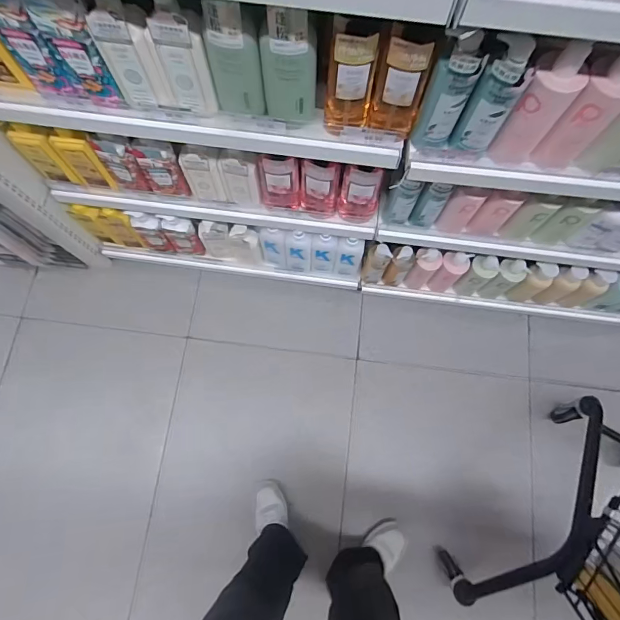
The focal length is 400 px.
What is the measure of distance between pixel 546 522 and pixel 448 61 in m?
1.351

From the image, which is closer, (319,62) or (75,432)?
(319,62)

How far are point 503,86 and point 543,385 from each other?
3.721ft

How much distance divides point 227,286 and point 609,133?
1.170m

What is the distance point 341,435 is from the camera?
1358mm

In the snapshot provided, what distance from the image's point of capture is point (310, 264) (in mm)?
1305

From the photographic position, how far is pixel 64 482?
62.23 inches

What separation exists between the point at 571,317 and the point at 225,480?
134.2 centimetres

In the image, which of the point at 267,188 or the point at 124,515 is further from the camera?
the point at 124,515

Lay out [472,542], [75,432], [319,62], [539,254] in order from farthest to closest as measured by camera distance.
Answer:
[75,432] > [472,542] > [539,254] > [319,62]

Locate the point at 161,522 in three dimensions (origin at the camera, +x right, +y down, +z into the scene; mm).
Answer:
(-483, 692, 1311)

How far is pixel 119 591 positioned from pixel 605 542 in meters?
1.694

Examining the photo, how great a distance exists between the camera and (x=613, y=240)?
104.2cm

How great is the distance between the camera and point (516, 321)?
1.469 meters

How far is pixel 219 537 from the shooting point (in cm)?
128.8

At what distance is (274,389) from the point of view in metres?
1.364

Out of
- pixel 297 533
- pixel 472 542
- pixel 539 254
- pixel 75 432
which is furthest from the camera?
pixel 75 432

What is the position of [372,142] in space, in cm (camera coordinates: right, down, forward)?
(11.7, -31.4, 75.5)

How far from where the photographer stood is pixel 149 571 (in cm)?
126.5

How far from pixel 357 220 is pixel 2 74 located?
2.652 ft

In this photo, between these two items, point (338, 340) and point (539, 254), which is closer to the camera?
point (539, 254)

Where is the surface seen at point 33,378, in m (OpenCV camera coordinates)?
(-1.053, 0.259, 1.535)

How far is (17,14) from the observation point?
2.069 feet
